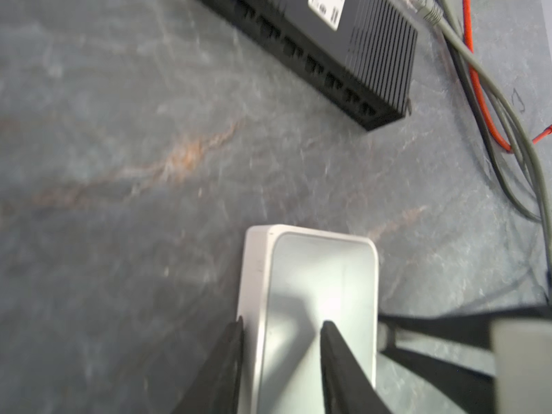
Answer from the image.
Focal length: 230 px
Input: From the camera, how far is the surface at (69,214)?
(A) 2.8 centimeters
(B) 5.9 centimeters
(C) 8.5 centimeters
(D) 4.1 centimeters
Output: (C) 8.5 centimeters
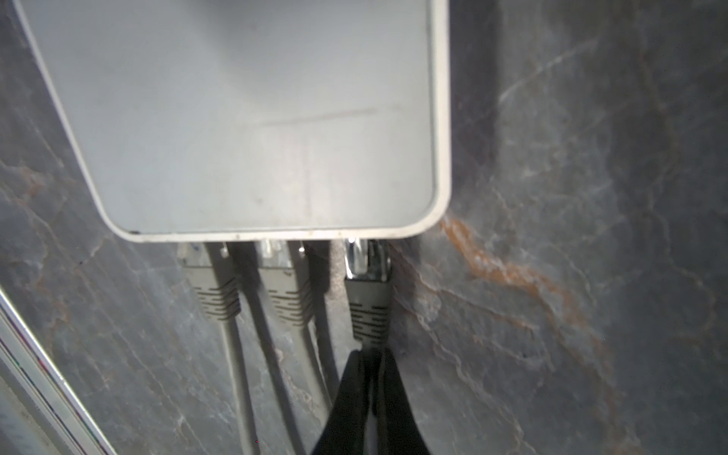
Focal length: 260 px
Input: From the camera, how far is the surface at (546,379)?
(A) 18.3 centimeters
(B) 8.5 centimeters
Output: (B) 8.5 centimeters
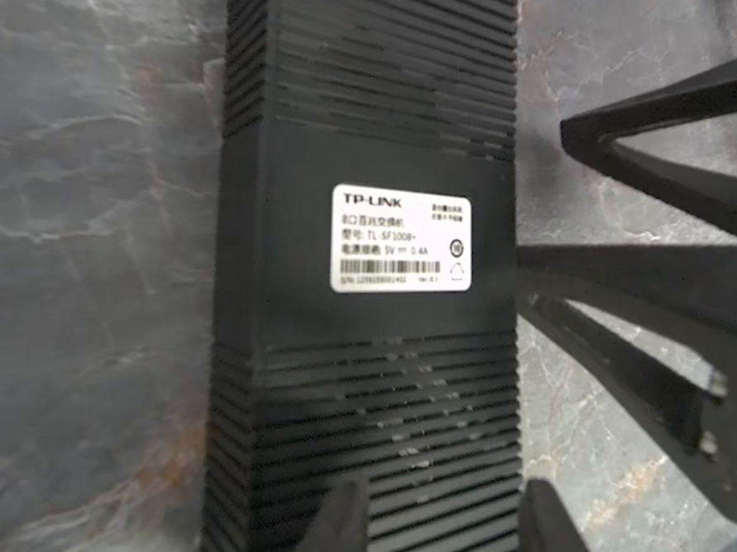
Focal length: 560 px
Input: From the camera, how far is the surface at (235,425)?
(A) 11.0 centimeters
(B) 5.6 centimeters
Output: (A) 11.0 centimeters
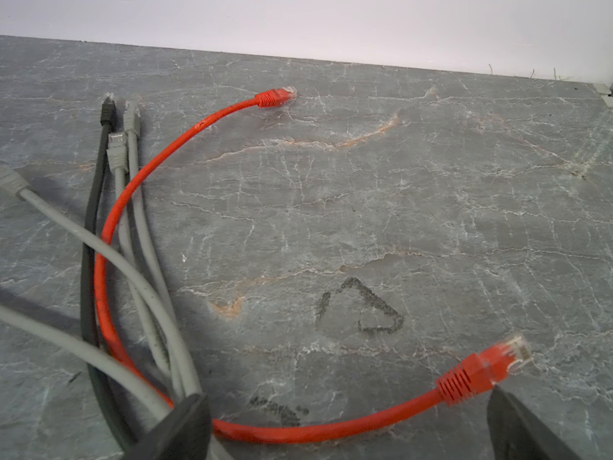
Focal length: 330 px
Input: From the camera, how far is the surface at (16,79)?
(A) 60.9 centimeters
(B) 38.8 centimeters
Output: (B) 38.8 centimeters
